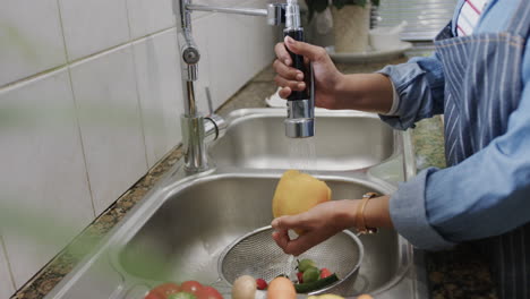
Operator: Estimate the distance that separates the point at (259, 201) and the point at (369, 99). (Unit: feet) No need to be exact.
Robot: around 1 foot
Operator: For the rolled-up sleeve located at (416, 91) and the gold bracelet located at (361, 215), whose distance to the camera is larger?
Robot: the rolled-up sleeve
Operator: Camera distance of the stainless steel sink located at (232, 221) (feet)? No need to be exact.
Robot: around 5 feet
